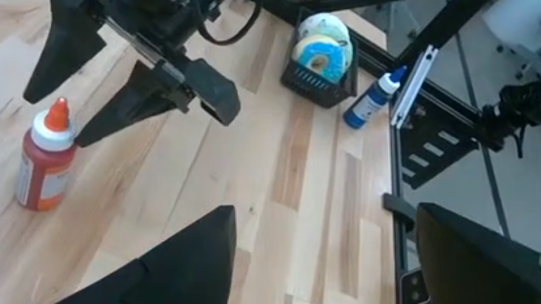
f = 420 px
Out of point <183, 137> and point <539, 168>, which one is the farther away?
point <539, 168>
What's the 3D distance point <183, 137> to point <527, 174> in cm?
313.5
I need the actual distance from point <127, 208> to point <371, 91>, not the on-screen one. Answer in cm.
37.4
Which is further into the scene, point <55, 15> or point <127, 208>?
point <127, 208>
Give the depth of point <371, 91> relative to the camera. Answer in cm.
60.5
